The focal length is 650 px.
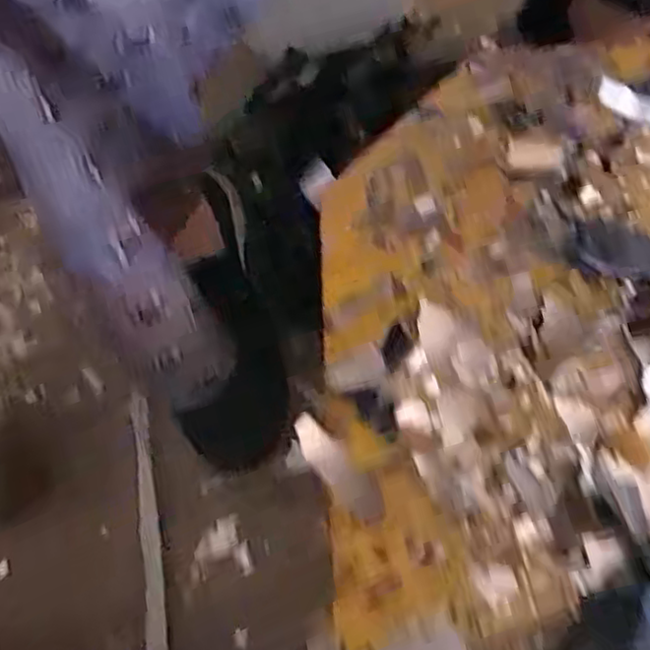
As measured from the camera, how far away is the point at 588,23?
48.6 cm

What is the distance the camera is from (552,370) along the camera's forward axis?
10.34 inches

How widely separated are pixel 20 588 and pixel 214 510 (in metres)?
0.140

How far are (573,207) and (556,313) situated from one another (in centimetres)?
5.2

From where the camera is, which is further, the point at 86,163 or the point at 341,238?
the point at 341,238

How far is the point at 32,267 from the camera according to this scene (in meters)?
0.622

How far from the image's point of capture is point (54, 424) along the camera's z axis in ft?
1.893

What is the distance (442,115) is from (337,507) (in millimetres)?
183

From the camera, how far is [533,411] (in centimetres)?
25.9

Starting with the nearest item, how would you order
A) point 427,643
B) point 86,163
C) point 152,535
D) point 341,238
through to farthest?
point 86,163
point 427,643
point 341,238
point 152,535

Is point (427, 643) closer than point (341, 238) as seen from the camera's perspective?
Yes

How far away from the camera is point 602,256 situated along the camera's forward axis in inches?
10.73

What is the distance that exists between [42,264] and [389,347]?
452 millimetres

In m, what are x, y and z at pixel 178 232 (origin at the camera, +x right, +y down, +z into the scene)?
(-0.125, -0.088, 0.588)

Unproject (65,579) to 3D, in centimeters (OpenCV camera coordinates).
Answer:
(-17.9, 16.9, 54.6)

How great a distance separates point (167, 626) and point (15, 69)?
423 millimetres

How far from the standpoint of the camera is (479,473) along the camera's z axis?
255mm

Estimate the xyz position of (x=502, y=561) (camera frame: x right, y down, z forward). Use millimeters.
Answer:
(64, 79, 247)

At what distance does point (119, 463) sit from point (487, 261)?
0.384 m

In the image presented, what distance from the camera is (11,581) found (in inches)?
21.35

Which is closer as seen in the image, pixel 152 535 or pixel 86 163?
pixel 86 163

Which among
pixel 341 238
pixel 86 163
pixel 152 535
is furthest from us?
pixel 152 535

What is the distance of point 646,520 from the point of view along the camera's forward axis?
242 mm
